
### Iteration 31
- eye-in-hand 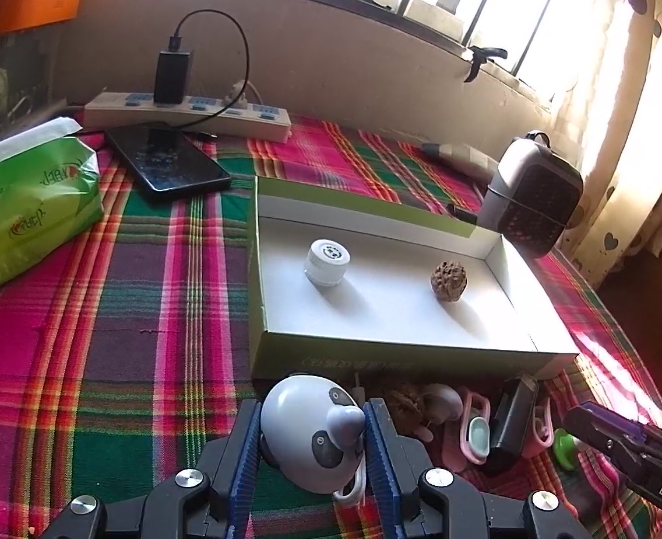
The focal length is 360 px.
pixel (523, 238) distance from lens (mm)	381
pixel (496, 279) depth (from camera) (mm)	328
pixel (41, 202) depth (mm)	161
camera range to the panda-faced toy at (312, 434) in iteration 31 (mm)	99

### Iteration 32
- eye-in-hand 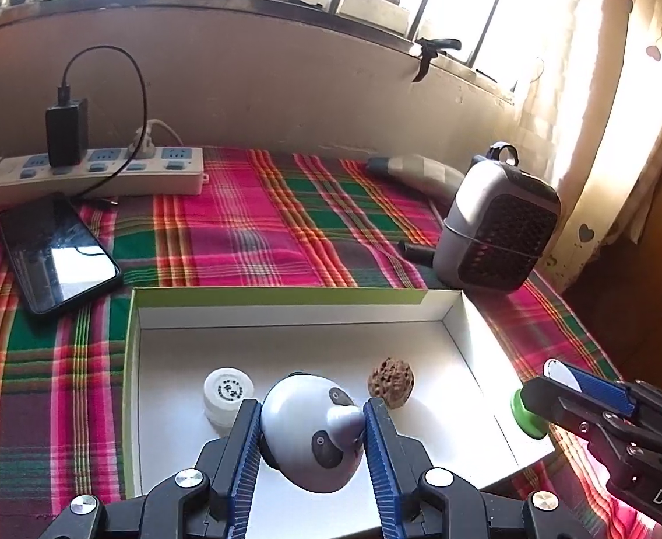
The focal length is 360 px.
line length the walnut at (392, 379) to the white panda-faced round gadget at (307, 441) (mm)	112
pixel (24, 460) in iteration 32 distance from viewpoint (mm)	113
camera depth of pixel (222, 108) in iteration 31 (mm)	396
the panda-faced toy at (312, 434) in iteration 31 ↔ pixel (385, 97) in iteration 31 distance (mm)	605
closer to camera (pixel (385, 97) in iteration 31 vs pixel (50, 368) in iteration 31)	pixel (50, 368) in iteration 31
